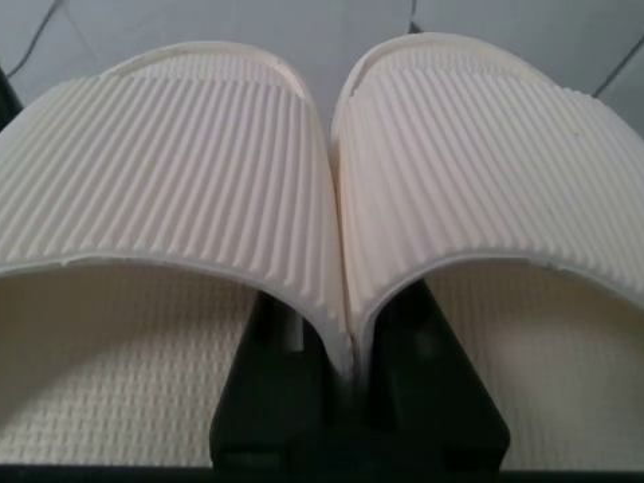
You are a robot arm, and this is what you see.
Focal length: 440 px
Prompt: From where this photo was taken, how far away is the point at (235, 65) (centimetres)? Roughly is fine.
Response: Roughly 16 cm from the viewpoint.

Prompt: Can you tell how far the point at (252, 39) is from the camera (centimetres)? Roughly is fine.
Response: 80 cm from the camera.

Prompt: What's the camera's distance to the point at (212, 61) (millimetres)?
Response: The depth is 158 mm.

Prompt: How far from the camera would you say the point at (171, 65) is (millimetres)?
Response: Maybe 153 mm.

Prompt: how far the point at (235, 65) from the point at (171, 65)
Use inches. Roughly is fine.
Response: About 1 in.

